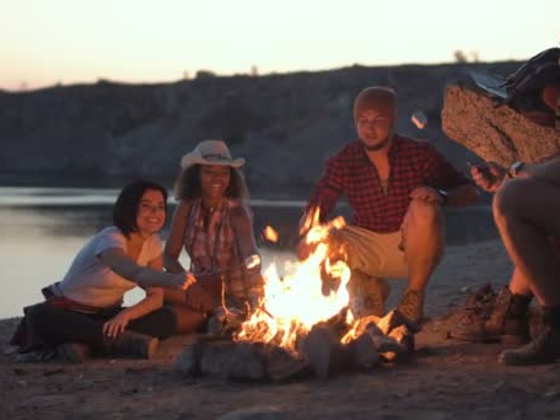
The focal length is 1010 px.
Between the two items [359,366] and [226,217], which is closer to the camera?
[359,366]

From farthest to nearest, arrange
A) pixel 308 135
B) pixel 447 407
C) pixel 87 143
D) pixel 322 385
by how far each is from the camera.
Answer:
pixel 87 143 > pixel 308 135 > pixel 322 385 > pixel 447 407

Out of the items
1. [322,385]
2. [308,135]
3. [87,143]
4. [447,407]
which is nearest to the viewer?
[447,407]

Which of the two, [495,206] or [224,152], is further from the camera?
[224,152]

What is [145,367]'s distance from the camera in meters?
4.90

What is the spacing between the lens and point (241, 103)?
42.8 meters

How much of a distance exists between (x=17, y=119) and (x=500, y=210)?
4972 centimetres

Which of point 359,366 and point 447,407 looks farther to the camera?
point 359,366

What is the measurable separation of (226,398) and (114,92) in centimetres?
4706

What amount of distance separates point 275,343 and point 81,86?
49345mm

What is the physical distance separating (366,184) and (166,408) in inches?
99.7

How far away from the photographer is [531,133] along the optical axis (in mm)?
5893

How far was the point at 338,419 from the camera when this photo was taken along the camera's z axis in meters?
3.40

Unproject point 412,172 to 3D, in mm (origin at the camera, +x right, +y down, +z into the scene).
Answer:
(779, -221, 5941)

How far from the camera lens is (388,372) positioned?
4.28 meters

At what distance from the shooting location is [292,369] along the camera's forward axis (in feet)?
13.9

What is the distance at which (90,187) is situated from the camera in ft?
101

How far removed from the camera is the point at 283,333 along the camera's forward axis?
4.61 meters

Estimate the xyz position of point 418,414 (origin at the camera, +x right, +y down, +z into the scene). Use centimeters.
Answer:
(47, 69, 339)

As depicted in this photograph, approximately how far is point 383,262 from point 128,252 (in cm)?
150

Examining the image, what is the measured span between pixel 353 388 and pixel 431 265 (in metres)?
1.85

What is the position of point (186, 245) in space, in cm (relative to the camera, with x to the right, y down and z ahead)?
(-59, 22, 635)

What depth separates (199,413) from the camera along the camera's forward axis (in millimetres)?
3707
